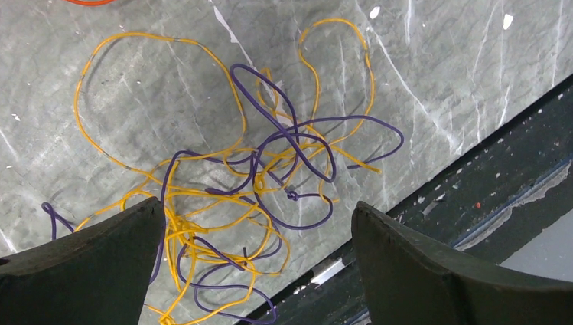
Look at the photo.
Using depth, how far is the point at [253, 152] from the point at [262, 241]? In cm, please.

6.8cm or so.

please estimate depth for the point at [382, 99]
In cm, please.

The camera is 23.4cm from the point at [382, 99].

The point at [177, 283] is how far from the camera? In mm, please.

Estimated at 229mm.

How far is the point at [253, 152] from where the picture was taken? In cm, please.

Approximately 21.9cm.

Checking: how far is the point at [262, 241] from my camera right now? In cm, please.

I'd say 24.1cm.

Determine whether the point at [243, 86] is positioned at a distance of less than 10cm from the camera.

no

